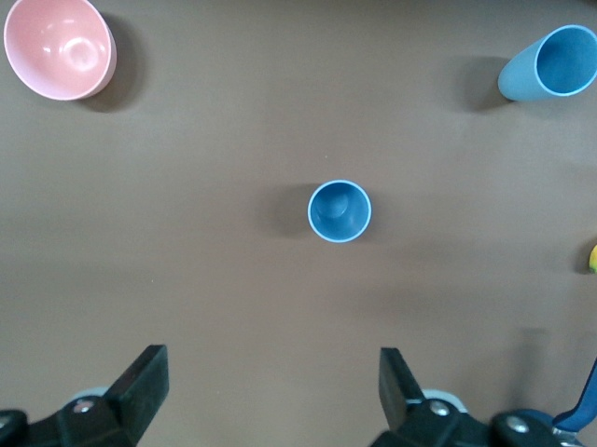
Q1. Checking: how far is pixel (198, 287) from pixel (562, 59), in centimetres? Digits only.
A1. 60.6

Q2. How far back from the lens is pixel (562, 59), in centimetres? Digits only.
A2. 46.6

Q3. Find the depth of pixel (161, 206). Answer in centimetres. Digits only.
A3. 55.2

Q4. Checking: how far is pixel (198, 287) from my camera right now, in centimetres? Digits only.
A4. 57.6

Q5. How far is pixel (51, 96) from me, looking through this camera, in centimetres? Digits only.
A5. 47.7

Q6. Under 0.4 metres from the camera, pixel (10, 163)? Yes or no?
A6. No

